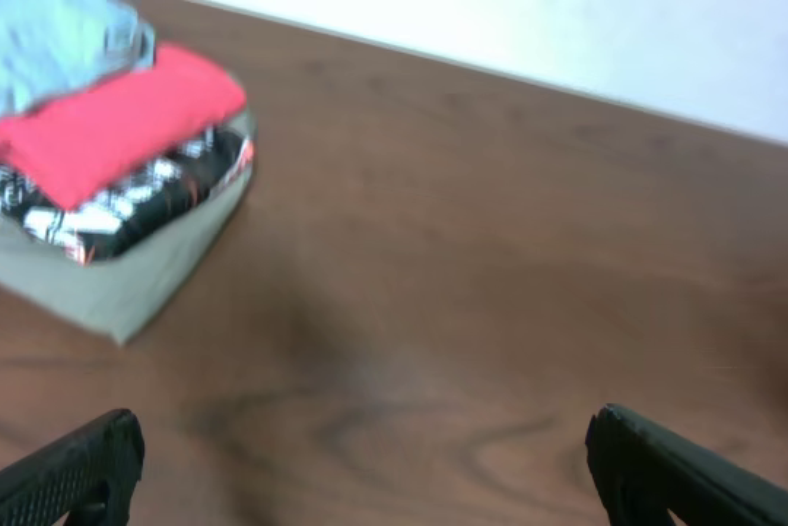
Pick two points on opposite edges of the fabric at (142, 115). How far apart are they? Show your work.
Actual span ~ 18.4 cm
Edge pixels: (23, 172), (227, 75)
Apparent span = sqrt((227 - 23)**2 + (172 - 75)**2) = 226 px
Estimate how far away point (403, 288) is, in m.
0.459
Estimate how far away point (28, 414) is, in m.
0.329
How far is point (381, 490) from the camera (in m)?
0.353
